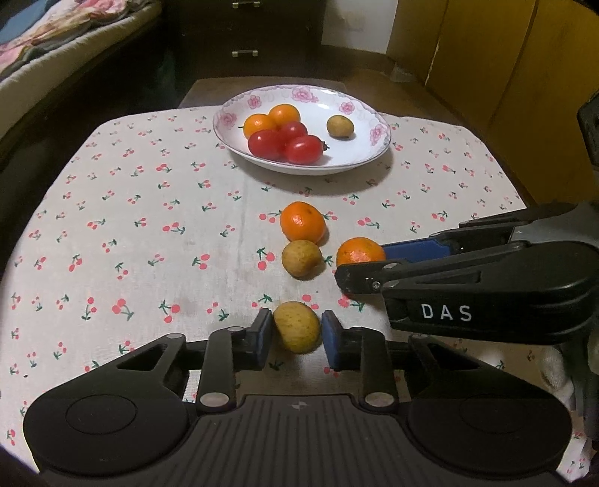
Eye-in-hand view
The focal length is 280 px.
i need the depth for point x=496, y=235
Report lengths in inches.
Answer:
5.2 inches
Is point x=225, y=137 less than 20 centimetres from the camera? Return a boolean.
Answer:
false
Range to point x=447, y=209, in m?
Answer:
0.254 metres
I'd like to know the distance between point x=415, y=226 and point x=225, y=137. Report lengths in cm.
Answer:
19.5 centimetres
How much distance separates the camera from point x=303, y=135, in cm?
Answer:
24.9 centimetres
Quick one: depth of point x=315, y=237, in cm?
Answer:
20.2 centimetres
